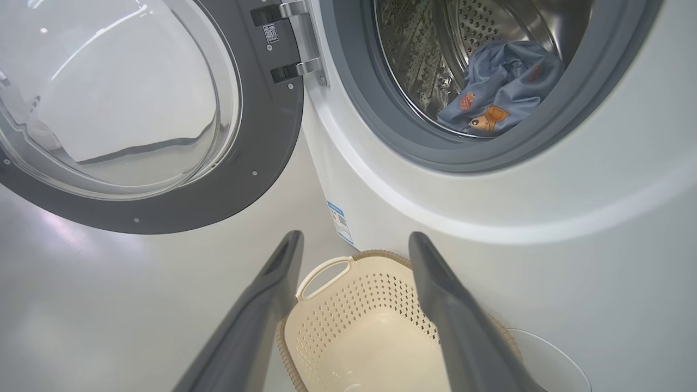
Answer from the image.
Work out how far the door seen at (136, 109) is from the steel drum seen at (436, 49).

59.7 centimetres

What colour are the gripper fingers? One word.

Black

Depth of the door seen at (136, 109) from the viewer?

35.8 centimetres

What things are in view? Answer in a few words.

washing machine, open door, clothing, basket, gripper fingers

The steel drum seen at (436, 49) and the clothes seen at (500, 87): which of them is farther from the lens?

the steel drum

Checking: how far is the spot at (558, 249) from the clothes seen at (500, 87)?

20.9 centimetres

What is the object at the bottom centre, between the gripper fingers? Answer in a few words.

a laundry basket

